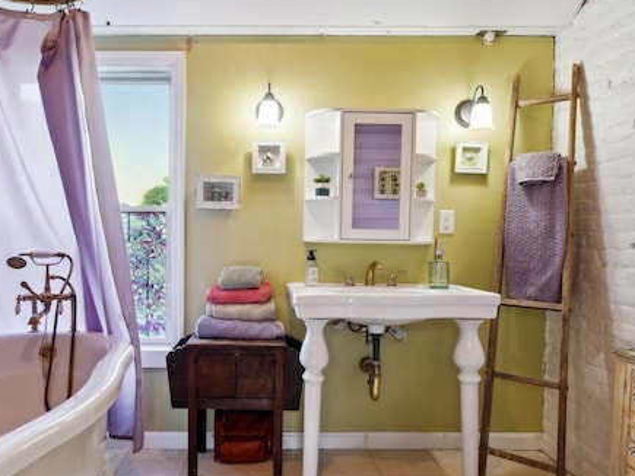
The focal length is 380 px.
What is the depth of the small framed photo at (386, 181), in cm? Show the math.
Endpoints: (386, 166), (386, 199)
Physical span ≈ 17.3 cm
Apparent span = 199 - 166 = 33 px
Depth = focal length * physical span / apparent span = 380 * 17.3 / 33 = 199.2 cm
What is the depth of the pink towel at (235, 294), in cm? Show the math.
Endpoints: (206, 297), (273, 291)
Physical span ≈ 33.9 cm
Apparent span = sqrt((273 - 206)^2 + (297 - 291)^2) = 67 px
Depth = focal length * physical span / apparent span = 380 * 33.9 / 67 = 192.3 cm
